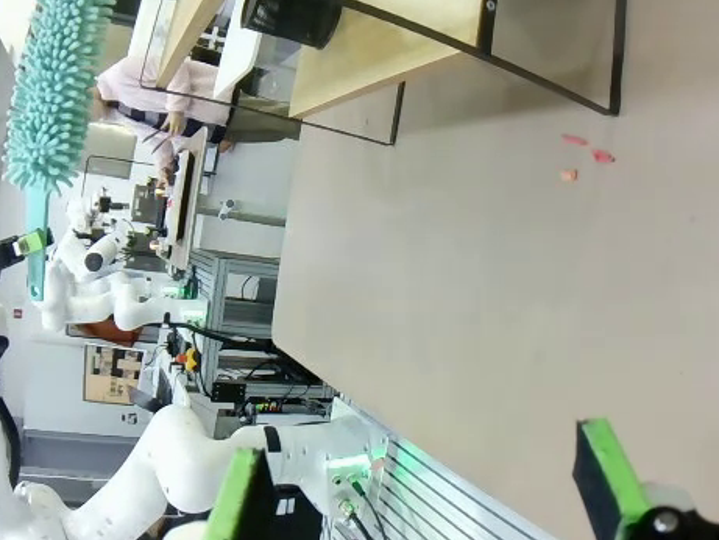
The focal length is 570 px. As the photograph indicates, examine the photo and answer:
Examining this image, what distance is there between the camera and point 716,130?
351mm

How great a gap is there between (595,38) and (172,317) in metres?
2.13

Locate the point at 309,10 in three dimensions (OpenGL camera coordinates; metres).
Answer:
(-0.062, 0.303, -0.609)

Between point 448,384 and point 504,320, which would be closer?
point 504,320

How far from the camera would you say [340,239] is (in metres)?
0.92

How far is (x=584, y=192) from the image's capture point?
0.47 m

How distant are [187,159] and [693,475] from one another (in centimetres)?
210.3

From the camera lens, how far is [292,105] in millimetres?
710

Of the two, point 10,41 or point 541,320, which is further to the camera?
point 10,41

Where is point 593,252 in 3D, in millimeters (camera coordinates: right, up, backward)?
(200, 16, -454)

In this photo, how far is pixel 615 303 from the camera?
42.8 cm

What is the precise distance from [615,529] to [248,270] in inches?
94.06

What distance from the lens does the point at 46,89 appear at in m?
0.53

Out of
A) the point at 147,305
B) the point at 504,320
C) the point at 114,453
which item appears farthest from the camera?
the point at 114,453

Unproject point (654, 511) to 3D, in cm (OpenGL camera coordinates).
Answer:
(5.6, -4.7, -9.1)

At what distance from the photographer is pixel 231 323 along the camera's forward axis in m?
2.39

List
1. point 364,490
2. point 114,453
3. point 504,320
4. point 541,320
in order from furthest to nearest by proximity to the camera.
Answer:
point 114,453 → point 364,490 → point 504,320 → point 541,320

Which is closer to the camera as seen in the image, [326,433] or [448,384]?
[448,384]

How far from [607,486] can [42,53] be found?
0.65 meters

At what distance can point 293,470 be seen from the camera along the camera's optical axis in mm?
973

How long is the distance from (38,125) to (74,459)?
494.1cm

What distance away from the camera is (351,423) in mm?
1048

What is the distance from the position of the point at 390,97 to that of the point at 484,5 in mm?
458
